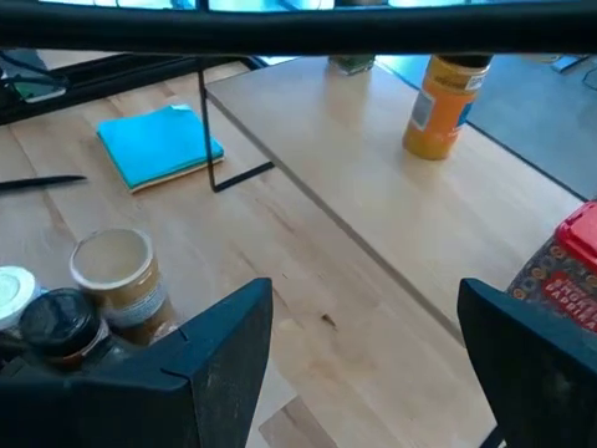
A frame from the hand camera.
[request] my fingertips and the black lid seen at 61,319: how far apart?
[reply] My estimate: 10.1 inches.
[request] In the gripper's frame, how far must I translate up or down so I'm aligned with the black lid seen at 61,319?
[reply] The gripper's vertical error to the black lid seen at 61,319, expressed in its own frame, is 3.9 inches down.
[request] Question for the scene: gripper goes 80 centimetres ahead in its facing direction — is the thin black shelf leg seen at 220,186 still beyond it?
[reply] no
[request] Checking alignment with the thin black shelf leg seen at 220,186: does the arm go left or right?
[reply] Pretty sure it's left.
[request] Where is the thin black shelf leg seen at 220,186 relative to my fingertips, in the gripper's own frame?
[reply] It's 5.9 inches to the left, 3.1 inches down and 15.9 inches forward.
